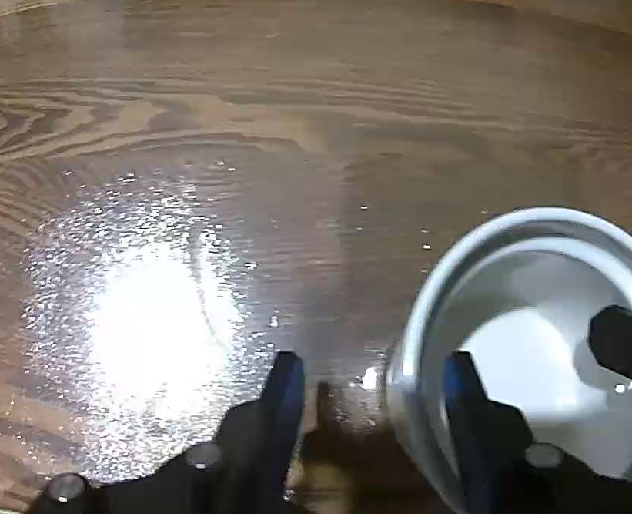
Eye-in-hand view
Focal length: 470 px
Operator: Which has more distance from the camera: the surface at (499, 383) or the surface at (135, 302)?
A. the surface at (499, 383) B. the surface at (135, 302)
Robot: B. the surface at (135, 302)
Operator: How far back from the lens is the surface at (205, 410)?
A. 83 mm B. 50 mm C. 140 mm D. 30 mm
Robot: C. 140 mm
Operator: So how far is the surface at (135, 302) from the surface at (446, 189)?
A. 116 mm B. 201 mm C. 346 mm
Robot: A. 116 mm
